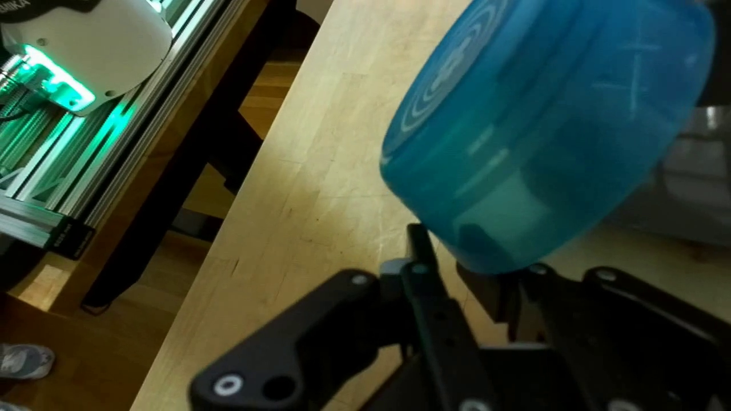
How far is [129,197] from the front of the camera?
476mm

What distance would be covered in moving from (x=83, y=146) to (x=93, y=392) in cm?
116.7

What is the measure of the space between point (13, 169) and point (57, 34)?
0.174 m

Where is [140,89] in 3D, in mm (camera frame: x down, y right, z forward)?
(-137, -267, 491)

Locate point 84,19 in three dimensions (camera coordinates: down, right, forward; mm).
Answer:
(-194, -293, 432)

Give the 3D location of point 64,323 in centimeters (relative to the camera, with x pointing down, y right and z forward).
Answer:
(40.2, -105.0, 144.8)

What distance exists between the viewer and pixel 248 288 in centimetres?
27.6

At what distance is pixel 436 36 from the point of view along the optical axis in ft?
1.109

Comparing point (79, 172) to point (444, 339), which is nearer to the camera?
point (444, 339)

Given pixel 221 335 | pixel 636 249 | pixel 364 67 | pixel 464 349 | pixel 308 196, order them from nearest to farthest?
pixel 464 349 < pixel 636 249 < pixel 221 335 < pixel 308 196 < pixel 364 67

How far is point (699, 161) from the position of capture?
0.214 metres

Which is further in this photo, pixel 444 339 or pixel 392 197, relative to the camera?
pixel 392 197

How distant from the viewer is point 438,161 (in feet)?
0.362

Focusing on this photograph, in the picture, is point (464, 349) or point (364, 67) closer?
point (464, 349)

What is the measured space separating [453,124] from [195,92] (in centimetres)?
50.1

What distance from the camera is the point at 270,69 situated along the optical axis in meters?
1.725

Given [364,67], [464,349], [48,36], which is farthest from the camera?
[48,36]

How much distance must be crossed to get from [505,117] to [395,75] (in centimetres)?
24.7

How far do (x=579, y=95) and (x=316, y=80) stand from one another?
0.286 m

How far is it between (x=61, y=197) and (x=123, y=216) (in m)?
0.059

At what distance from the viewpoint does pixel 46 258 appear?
0.454 meters

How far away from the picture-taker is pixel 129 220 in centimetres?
48.2

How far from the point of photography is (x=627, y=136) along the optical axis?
96 millimetres
